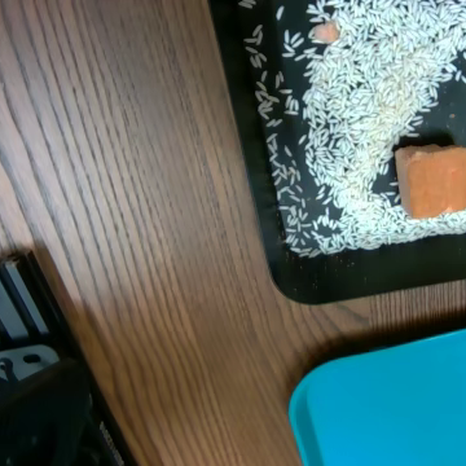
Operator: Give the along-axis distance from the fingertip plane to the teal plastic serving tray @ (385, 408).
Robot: The teal plastic serving tray @ (385, 408) lies ahead of the gripper tips, along the gripper axis, by 6.4 inches.
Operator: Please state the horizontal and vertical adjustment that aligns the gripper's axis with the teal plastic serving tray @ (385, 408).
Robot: Along its own axes, the gripper should go toward the teal plastic serving tray @ (385, 408) by 3.0 inches to the right and 7.6 inches down.
